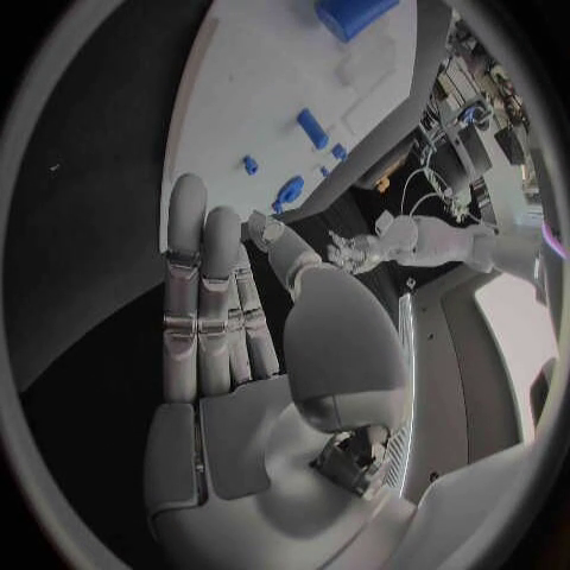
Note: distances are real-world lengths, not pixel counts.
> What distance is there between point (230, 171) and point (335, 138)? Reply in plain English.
They're about 19.7 centimeters apart.
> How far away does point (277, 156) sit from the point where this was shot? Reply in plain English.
Around 18.8 centimeters.
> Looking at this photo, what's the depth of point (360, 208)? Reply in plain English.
I'd say 284.6 centimeters.
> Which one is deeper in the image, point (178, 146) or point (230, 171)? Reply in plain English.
The more distant is point (230, 171).
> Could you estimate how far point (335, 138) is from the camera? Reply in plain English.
It's 22.6 centimeters away.
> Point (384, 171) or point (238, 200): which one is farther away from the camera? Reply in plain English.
Point (384, 171) is deeper.
